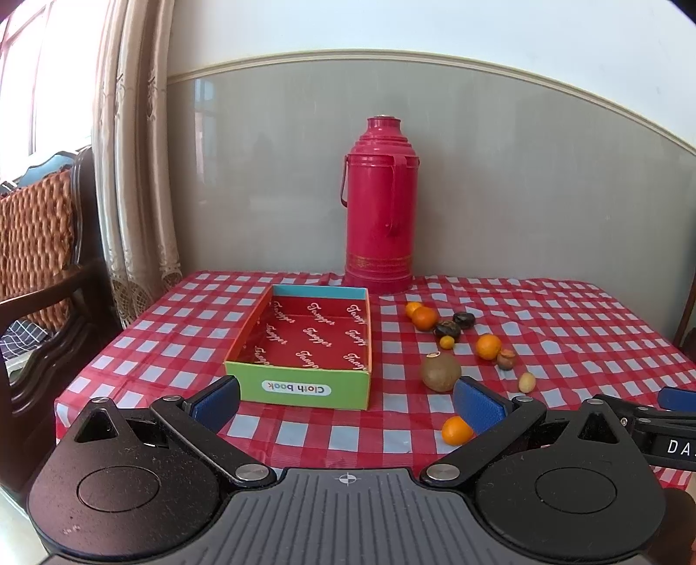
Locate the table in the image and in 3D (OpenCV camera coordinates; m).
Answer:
(566, 313), at (0.473, 0.028, 0.582)

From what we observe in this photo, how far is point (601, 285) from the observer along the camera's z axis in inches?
29.99

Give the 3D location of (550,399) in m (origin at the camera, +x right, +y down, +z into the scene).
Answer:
(0.271, 0.131, 0.353)

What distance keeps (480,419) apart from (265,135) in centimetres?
76.8

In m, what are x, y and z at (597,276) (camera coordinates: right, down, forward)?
(0.749, -0.071, 0.752)

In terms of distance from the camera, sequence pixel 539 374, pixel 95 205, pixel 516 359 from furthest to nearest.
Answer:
pixel 95 205 → pixel 516 359 → pixel 539 374

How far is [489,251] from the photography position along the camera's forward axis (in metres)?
0.761

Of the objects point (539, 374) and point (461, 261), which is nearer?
point (539, 374)

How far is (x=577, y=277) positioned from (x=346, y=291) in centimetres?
70.2

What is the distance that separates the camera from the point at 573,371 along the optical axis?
401 mm

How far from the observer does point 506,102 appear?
1.997 feet

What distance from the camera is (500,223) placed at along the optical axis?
73.1 cm

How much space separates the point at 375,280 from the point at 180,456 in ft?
1.983

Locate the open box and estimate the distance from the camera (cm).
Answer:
(305, 348), 47.4 cm

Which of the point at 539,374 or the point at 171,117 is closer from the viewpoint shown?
the point at 539,374

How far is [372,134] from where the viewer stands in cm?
57.0

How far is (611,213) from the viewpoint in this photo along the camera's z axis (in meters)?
0.676

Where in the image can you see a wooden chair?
(39, 270)

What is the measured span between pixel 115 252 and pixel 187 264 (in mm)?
218

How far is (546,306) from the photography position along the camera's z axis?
61.3 centimetres
